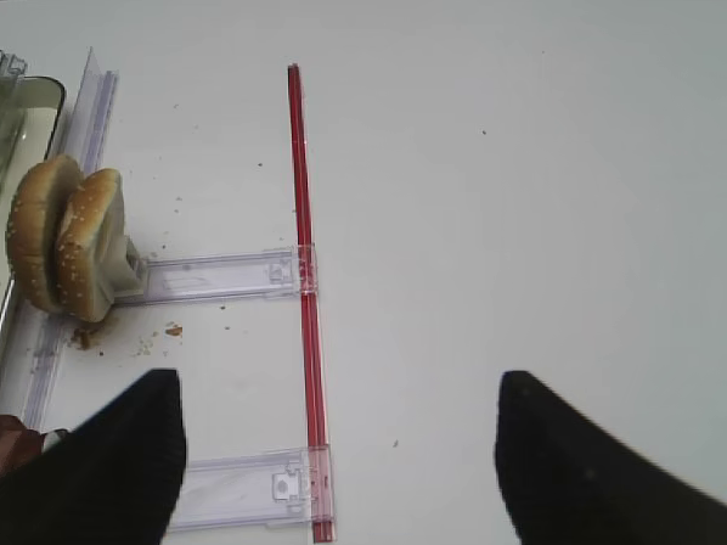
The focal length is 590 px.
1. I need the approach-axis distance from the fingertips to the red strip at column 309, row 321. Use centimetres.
~24.4cm
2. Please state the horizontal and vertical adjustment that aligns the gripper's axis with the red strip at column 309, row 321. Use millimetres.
left by 19mm; down by 110mm
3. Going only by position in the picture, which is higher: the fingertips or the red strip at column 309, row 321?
the red strip at column 309, row 321
